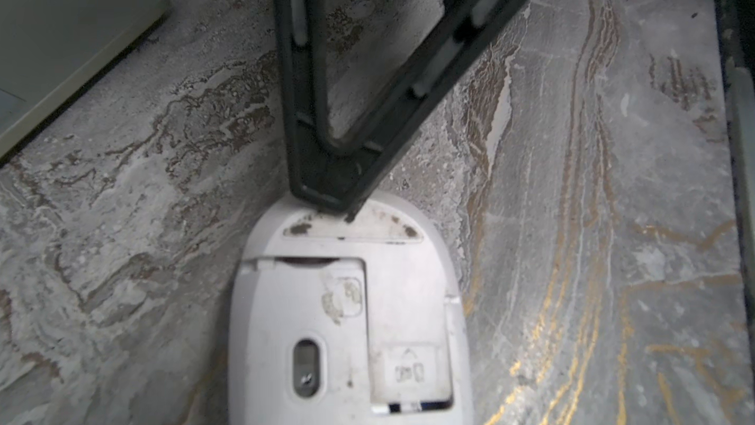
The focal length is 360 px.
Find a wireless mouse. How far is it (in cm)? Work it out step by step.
Pixel: (352, 405)
Opposite edges: (228, 394), (470, 391)
Size in the image = √((470 - 228)² + (394 - 391)²) = 242 px
True size ≈ 5.3 cm
Depth = focal length · true size / size in the image = 360 · 5.3 / 242 = 7.9 cm
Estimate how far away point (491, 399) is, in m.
0.108
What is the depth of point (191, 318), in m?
0.117
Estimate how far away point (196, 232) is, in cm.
13.0
